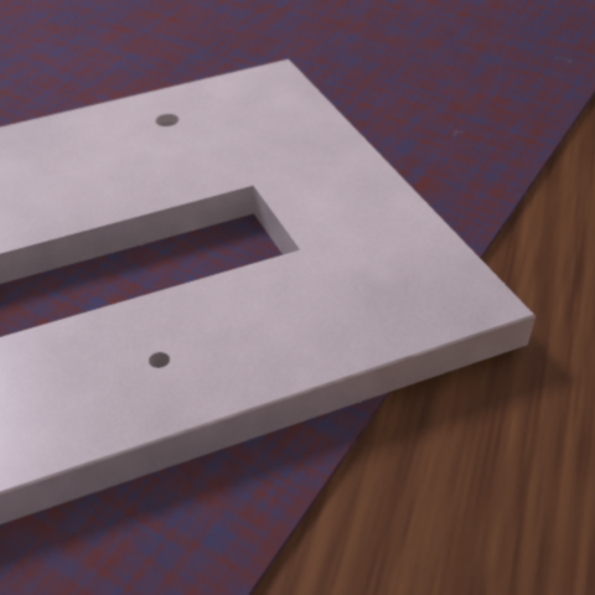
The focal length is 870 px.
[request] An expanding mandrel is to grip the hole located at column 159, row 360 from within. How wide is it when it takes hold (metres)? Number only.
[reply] 0.006
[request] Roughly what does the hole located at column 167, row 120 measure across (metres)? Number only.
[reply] 0.008
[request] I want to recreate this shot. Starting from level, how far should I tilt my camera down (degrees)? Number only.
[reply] 43
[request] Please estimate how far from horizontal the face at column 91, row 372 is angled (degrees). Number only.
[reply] 0
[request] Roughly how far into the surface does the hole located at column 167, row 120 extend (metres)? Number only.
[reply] 0.003
